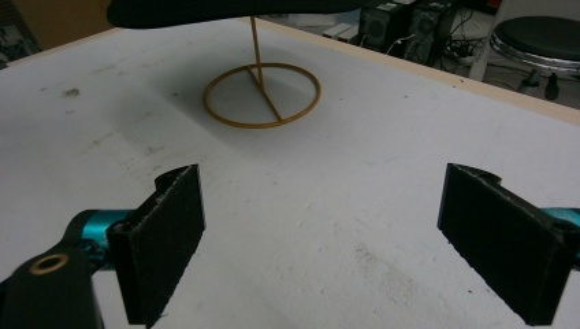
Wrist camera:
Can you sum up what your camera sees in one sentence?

Two black gripper jaws are spread apart above a scuffed pale tabletop, with a dark object on a thin stand with a ring-shaped base ahead, and a round stool and electronic equipment in the background.

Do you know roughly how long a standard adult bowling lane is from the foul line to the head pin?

It is about 18 metres, or 60 feet, long.

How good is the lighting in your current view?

The lighting is rather dim, but the main objects can still be made out.

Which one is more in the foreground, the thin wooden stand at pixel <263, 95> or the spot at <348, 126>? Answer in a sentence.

Of the thin wooden stand at pixel <263, 95> and the spot at <348, 126>, the lower depth value goes to the spot at <348, 126>.

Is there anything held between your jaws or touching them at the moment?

No, nothing

